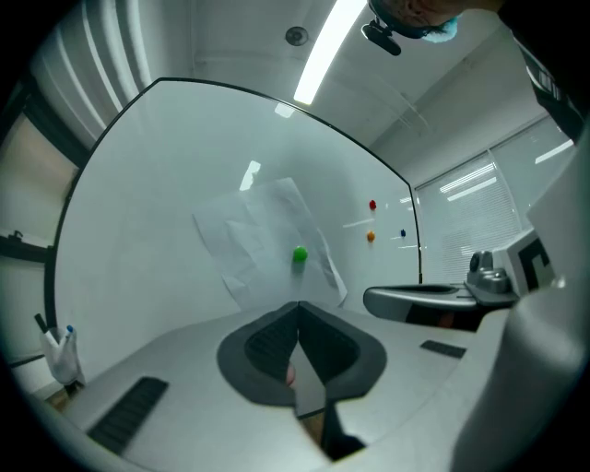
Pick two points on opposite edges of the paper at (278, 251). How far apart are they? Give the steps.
Actual size ~ 21.2 cm
Opposite edges: (222, 277), (322, 232)
Apparent size = sqrt((322 - 222)**2 + (277 - 232)**2) = 110 px
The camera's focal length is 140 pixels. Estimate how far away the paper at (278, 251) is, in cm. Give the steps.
Distance = focal length * actual size / apparent size = 140 * 21.2 / 110 = 27.0 cm
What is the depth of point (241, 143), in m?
0.26
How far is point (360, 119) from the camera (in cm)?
161.1
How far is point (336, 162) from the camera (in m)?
0.38
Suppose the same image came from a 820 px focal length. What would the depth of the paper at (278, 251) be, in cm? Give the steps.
Distance = focal length * actual size / apparent size = 820 * 21.2 / 110 = 158.0 cm
